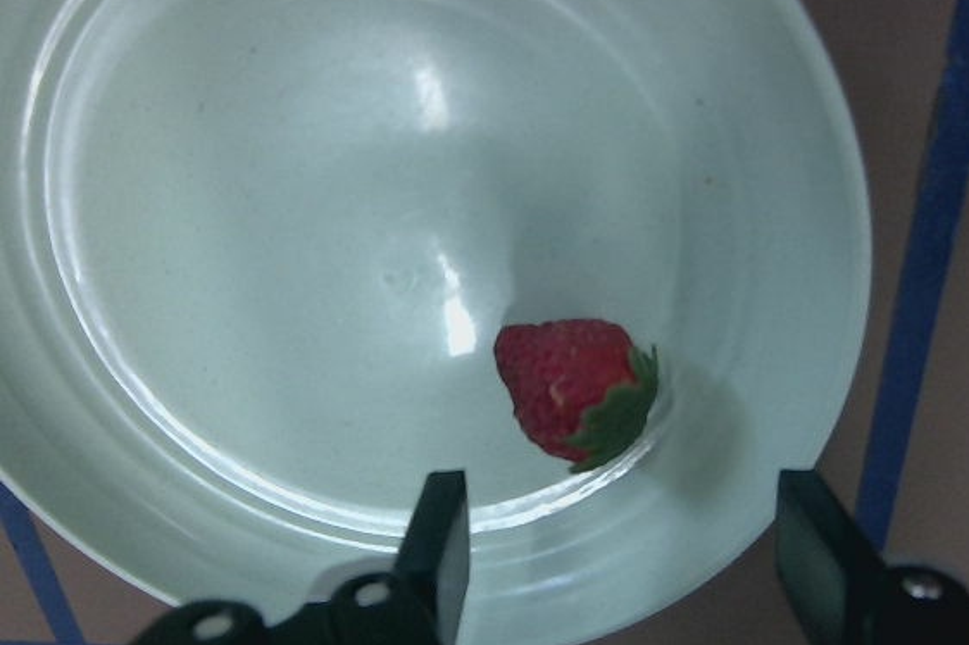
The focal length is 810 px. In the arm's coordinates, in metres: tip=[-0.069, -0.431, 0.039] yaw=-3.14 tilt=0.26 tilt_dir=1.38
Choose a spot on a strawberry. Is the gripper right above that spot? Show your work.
Strawberry: at (580, 383)
Spot straight below the gripper: (624, 458)
Error right in the picture ~ -0.009 m
Error up in the picture ~ 0.019 m
Picture right, in the arm's axes = (cos(yaw), sin(yaw)) = (cos(-3.14), sin(-3.14)) = (-1.000, -0.002)
Picture up, in the arm's axes = (-sin(yaw), cos(yaw)) = (0.002, -1.000)
Move = error right * picture right + error up * picture up = -0.009 * (-1.000, -0.002) + 0.019 * (0.002, -1.000) = (0.009, -0.019) m
New position = tip + move = (-0.069, -0.431) + (0.009, -0.019) = (-0.060, -0.450) m
Distance to move = sqrt(0.009**2 + (-0.019)**2) = 0.021 m
Lined up (within 0.02 m)? 0.021 >= 0.02, so no
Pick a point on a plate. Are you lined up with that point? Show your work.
Plate: at (319, 145)
Spot straight below the gripper: (624, 458)
Error right in the picture ~ -0.062 m
Error up in the picture ~ 0.064 m
Picture right, in the arm's axes = (cos(yaw), sin(yaw)) = (cos(-3.14), sin(-3.14)) = (-1.000, -0.002)
Picture up, in the arm's axes = (-sin(yaw), cos(yaw)) = (0.002, -1.000)
Move = error right * picture right + error up * picture up = -0.062 * (-1.000, -0.002) + 0.064 * (0.002, -1.000) = (0.062, -0.064) m
New position = tip + move = (-0.069, -0.431) + (0.062, -0.064) = (-0.007, -0.495) m
Distance to move = sqrt(0.062**2 + (-0.064)**2) = 0.089 m
Lined up (within 0.02 m)? 0.089 >= 0.02, so no
